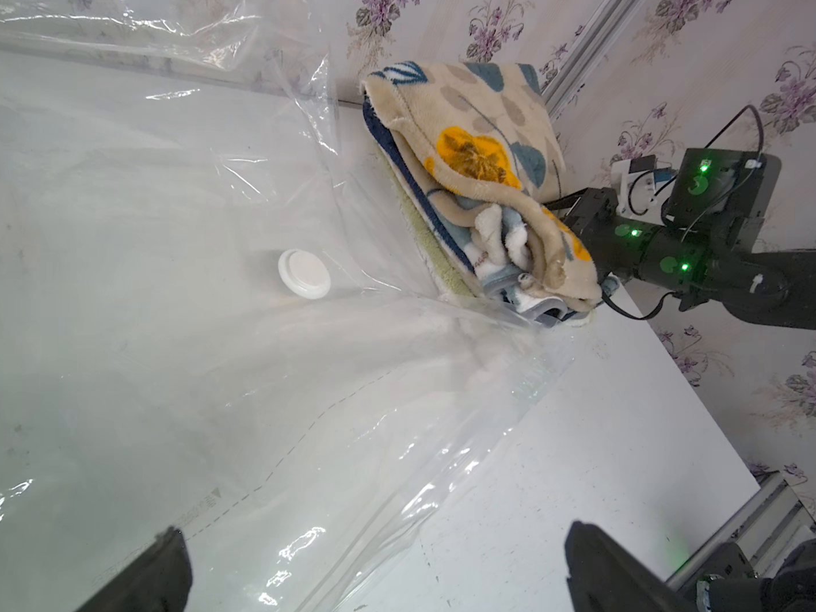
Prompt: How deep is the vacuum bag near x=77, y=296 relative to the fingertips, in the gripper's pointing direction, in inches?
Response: Approx. 9.0 inches.

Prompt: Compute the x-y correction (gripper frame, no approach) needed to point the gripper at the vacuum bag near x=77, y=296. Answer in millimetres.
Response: Shift 250 millimetres to the left and 33 millimetres down.

